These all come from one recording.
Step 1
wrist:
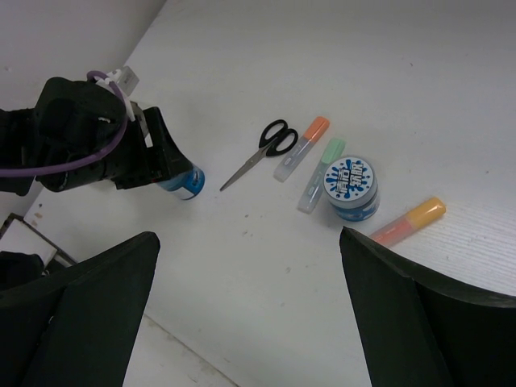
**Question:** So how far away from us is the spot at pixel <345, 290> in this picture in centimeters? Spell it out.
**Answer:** forty centimetres

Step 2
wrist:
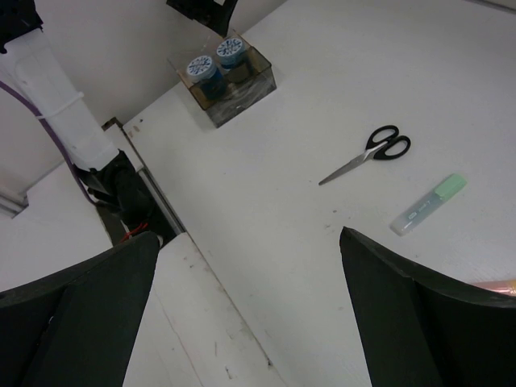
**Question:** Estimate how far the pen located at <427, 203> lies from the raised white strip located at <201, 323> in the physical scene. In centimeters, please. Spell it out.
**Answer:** thirty-seven centimetres

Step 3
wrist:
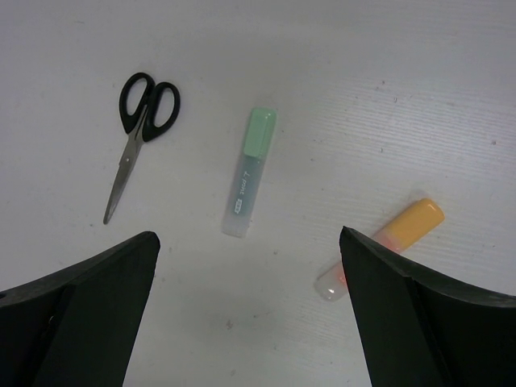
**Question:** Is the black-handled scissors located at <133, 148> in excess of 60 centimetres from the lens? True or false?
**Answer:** false

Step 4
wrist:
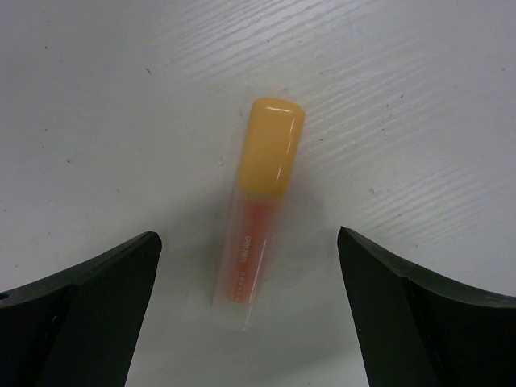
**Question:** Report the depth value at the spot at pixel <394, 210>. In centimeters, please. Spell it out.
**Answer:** sixteen centimetres

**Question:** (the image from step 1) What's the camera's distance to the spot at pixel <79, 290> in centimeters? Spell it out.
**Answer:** eight centimetres

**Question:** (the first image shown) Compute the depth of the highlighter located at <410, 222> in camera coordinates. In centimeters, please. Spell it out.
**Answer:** thirty-nine centimetres

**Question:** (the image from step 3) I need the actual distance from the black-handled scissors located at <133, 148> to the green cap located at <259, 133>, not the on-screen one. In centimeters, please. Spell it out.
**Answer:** thirteen centimetres

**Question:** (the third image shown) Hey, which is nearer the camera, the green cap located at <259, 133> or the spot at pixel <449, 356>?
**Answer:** the spot at pixel <449, 356>

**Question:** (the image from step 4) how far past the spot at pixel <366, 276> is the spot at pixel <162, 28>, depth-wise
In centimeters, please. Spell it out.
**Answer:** three centimetres

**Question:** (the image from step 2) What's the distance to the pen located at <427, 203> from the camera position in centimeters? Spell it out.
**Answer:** forty-four centimetres

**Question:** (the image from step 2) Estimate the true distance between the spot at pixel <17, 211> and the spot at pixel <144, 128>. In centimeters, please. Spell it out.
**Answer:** thirty-five centimetres

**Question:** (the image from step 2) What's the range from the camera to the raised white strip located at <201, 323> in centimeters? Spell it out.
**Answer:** forty-seven centimetres

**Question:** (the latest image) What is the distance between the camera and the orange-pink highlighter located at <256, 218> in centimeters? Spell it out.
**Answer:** fifteen centimetres

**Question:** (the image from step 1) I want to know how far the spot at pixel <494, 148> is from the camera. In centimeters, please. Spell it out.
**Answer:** thirty-nine centimetres

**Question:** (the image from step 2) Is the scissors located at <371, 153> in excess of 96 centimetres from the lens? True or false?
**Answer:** false

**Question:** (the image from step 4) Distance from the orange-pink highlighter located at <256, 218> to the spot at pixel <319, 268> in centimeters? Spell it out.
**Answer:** five centimetres

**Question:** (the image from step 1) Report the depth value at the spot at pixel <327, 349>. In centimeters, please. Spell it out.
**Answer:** thirty-eight centimetres

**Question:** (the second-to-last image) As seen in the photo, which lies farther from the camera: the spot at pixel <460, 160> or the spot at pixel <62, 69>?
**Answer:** the spot at pixel <62, 69>

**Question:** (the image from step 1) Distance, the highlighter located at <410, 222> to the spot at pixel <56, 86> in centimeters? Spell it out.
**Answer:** forty-one centimetres

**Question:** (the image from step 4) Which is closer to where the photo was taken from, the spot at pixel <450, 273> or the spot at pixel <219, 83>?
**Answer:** the spot at pixel <219, 83>

